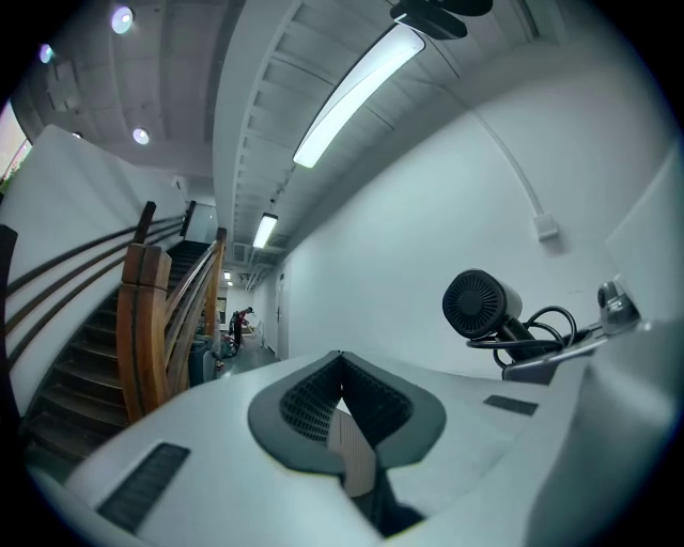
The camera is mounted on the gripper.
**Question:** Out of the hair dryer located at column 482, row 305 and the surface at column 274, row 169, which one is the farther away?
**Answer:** The surface at column 274, row 169 is deeper.

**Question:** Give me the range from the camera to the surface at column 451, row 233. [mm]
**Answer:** 764 millimeters, roughly.

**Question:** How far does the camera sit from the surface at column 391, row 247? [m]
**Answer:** It's 1.107 meters away.

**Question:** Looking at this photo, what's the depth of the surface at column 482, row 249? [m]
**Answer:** 0.628 meters or so.

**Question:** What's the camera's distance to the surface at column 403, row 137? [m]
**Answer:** About 1.075 meters.

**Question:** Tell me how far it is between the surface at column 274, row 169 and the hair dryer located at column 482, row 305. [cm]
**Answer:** About 220.9 centimeters apart.

